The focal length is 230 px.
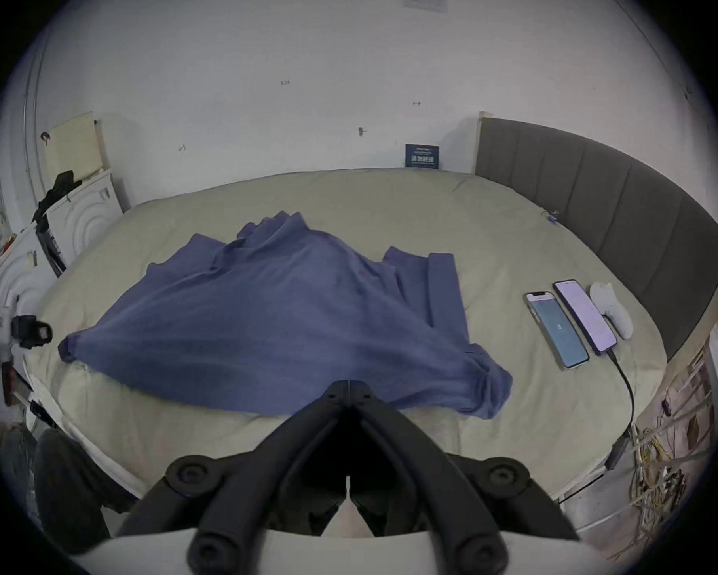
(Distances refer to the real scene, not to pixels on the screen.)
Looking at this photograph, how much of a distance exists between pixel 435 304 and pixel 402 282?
2.23 inches

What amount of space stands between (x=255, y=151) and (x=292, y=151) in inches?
7.57

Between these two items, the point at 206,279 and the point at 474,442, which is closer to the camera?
the point at 474,442

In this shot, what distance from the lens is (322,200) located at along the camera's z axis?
0.602m

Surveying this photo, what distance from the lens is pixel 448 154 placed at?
0.970 metres

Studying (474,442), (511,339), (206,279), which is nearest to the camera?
(474,442)

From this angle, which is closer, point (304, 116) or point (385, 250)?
point (385, 250)

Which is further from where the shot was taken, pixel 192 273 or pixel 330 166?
pixel 330 166

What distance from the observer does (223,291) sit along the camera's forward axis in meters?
0.298

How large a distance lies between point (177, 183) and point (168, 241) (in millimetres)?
857

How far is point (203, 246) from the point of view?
0.403 m

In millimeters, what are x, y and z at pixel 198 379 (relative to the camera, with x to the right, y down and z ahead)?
(-179, 103, 196)

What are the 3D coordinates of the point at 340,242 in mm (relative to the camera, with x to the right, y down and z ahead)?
(-31, -73, 361)

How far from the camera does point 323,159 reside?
970mm

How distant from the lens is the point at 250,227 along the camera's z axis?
1.409 ft

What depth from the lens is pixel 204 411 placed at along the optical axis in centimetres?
18.2

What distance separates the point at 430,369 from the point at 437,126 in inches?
44.85

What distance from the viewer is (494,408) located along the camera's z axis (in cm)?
17.9

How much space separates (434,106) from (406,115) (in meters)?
0.150

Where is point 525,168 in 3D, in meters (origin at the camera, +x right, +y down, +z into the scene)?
(0.583, -0.408, 0.572)

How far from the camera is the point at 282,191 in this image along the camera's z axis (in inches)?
27.20

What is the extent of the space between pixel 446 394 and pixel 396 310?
0.112 metres

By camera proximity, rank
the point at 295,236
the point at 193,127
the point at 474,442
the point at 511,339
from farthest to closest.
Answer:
the point at 193,127 → the point at 295,236 → the point at 511,339 → the point at 474,442
